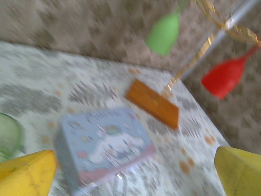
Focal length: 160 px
### How far forward is the green cup near 7,139, measured from the fingertips along where the gripper points?
Approx. 10.2 centimeters.

### Is the target, the green cup near 7,139, left or right of where the fingers are?
Left.

